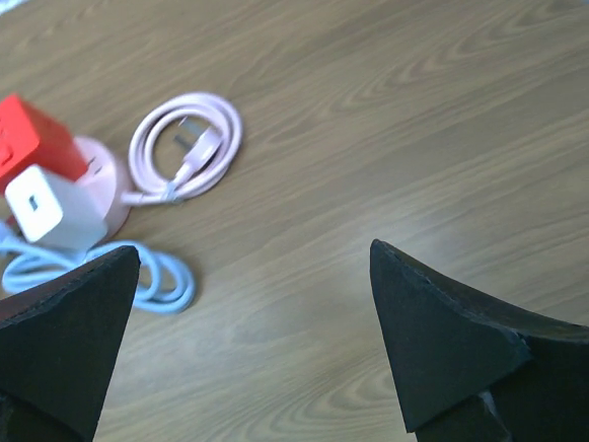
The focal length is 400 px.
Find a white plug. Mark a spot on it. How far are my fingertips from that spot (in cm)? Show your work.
Where the fingertips would meet: pixel (252, 253), depth ~ 14.9 cm
White plug: pixel (56, 213), depth ~ 28.1 cm
Ahead = object depth - fingertip depth = 28.1 - 14.9 = 13.2 cm
Right of the fingertips ~ -14.3 cm
Down from the fingertips ~ -1.1 cm
Total distance = sqrt(ahead**2 + right**2 + down**2) = sqrt(13.2**2 + (-14.3)**2 + (-1.1)**2) = 19.5 cm
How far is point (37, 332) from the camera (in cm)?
8.6
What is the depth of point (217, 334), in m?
0.321
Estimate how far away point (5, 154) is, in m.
0.298
